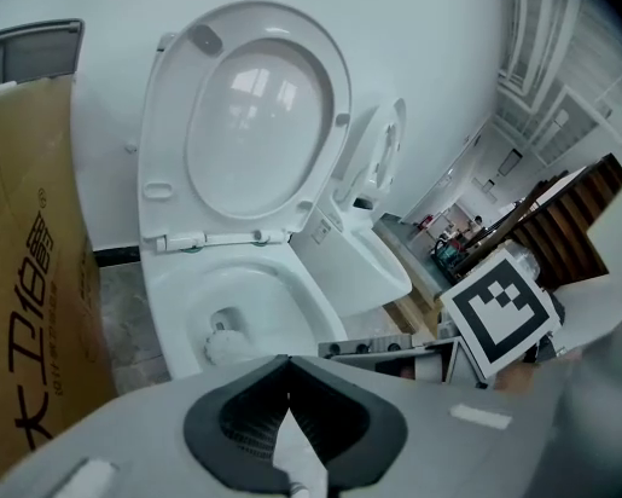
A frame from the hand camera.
Would you say point (215, 306) sits under 20 centimetres away from the camera? Reply YES or NO. NO
What's the camera depth reading for point (395, 343)? Spell it out. Fifteen centimetres
ok so the bowl at (168, 314) and point (313, 282), which one is further away from the camera in this shot Point (313, 282)
Is the gap between the camera and point (449, 276) smaller than 170 centimetres? Reply YES or NO. NO
